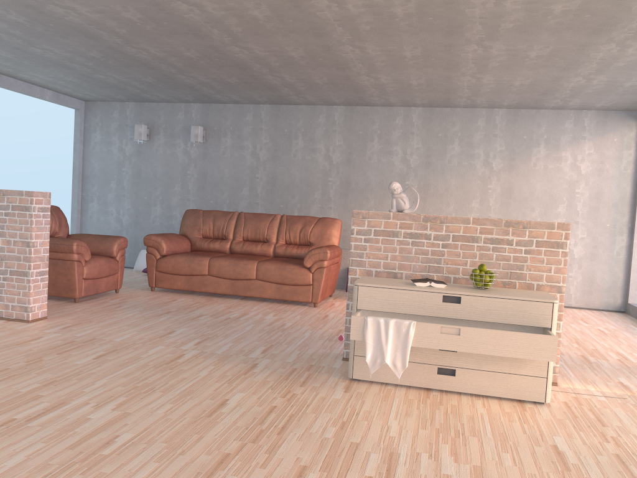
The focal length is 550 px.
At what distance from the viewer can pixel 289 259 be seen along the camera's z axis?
20.9 feet

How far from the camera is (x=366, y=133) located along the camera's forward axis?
24.4ft

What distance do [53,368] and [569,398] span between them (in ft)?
10.2

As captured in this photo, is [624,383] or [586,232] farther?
[586,232]

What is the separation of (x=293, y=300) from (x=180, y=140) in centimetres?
344

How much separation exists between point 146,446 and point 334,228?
176 inches

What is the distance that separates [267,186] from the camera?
25.5 feet

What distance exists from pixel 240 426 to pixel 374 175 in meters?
5.24

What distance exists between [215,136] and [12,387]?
215 inches

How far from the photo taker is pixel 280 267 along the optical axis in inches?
234

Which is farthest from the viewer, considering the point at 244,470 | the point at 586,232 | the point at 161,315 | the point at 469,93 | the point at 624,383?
the point at 586,232

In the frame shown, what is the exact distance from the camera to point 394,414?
9.46ft

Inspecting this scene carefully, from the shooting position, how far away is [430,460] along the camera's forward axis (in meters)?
2.37

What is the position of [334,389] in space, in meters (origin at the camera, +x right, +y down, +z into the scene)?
(0.10, 0.88, 3.24)

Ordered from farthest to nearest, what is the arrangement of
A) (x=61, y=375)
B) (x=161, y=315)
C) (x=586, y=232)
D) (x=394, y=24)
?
(x=586, y=232) → (x=161, y=315) → (x=394, y=24) → (x=61, y=375)

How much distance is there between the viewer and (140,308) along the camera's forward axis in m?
5.30

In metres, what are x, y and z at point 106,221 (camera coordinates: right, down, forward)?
(-3.20, -0.26, 8.35)

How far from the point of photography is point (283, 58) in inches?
209

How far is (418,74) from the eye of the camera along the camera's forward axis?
18.3 feet

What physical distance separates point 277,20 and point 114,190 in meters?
5.01

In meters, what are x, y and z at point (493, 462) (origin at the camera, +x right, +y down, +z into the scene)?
(0.76, 0.97, 2.39)

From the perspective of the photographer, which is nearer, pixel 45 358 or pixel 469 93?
pixel 45 358

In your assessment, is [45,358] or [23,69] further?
[23,69]
